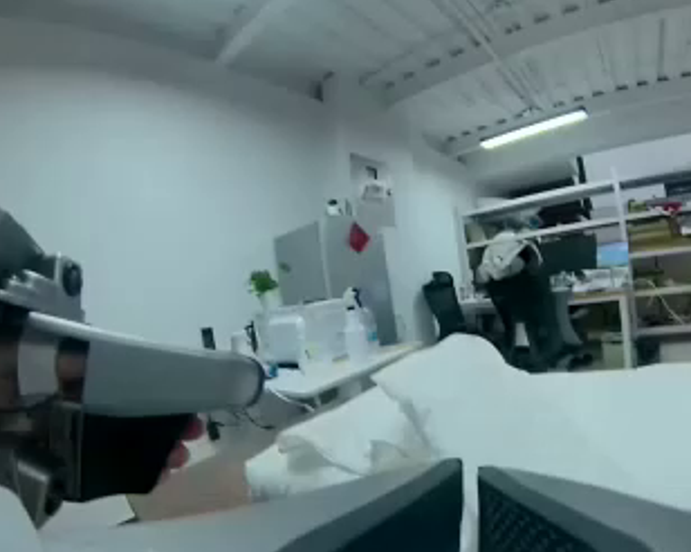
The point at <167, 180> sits 6.5 ft from the camera.
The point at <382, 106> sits 9.9 ft from the camera.
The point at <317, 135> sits 9.0 ft from the camera.
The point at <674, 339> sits 7.4 ft from the camera.
